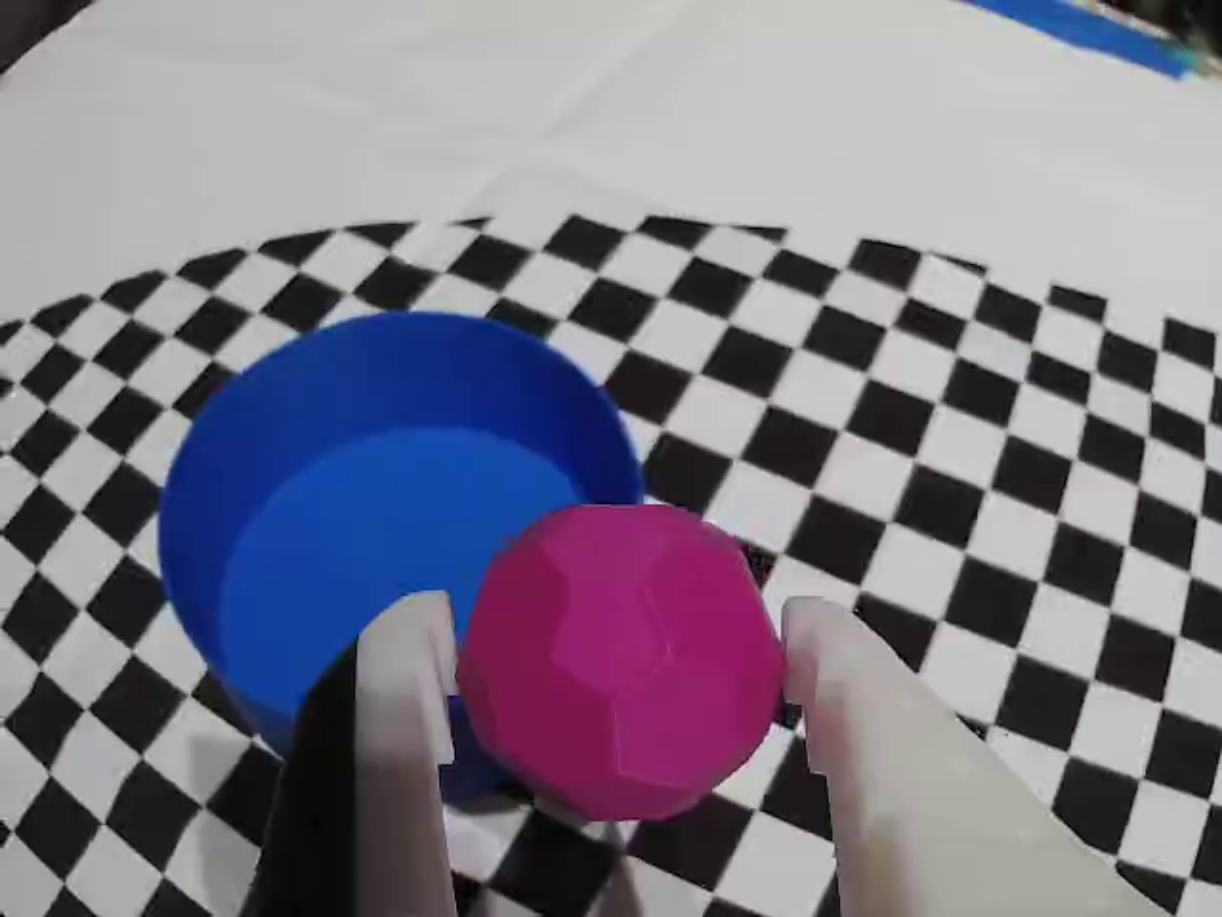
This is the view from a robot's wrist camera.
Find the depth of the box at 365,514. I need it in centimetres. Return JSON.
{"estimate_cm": 24.1}
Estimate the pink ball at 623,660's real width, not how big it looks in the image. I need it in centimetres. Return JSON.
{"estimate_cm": 3.8}
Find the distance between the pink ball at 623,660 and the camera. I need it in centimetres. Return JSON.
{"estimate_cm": 10.9}
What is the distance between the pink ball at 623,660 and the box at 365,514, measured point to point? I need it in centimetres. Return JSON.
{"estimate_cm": 14.9}
